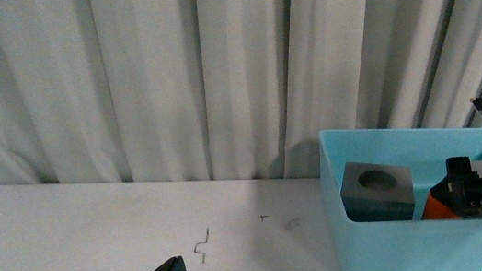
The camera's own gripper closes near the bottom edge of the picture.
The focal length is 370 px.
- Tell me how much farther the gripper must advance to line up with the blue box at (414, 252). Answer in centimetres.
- Around 22.3 cm forward.
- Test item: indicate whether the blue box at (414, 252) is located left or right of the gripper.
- Right!
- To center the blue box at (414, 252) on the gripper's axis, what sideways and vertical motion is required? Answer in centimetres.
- The gripper should go 11.9 cm right and 18.9 cm down.
